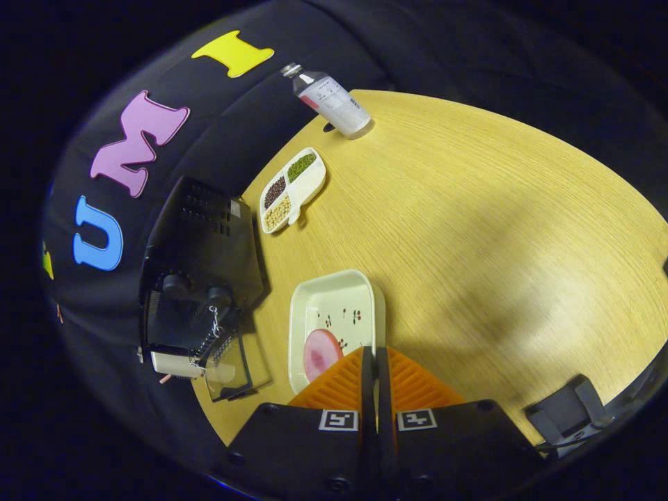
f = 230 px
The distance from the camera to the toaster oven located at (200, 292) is 10.2 inches.
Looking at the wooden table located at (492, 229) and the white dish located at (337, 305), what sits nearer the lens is the wooden table.
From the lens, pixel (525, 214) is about 5.6 inches away.
